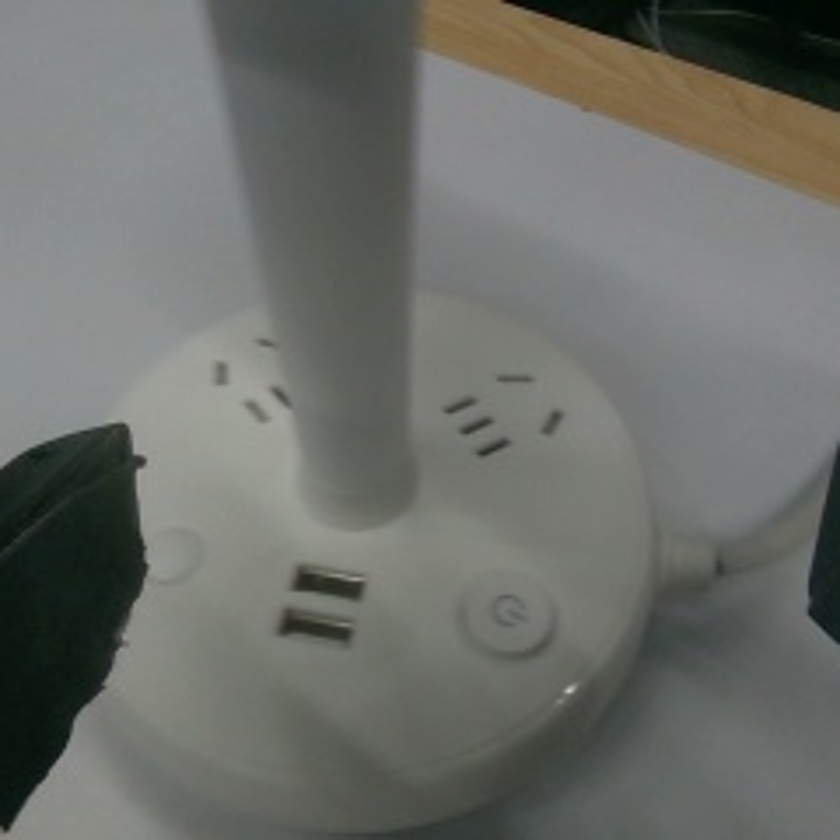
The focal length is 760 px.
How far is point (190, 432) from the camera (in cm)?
16.0
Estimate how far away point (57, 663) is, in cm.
7.2
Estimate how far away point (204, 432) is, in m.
0.159
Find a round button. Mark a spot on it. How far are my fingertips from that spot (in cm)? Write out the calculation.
Where the fingertips would meet: at (458, 463), depth ≈ 11.2 cm
Round button: at (505, 603), depth ≈ 13.4 cm
Ahead = object depth − fingertip depth = 13.4 − 11.2 = 2.2 cm
Right of the fingertips ≈ 1.0 cm
Down from the fingertips ≈ 2.6 cm
Total distance = √(ahead² + right² + down²) = √(2.2² + 1.0² + 2.6²) = 3.5 cm
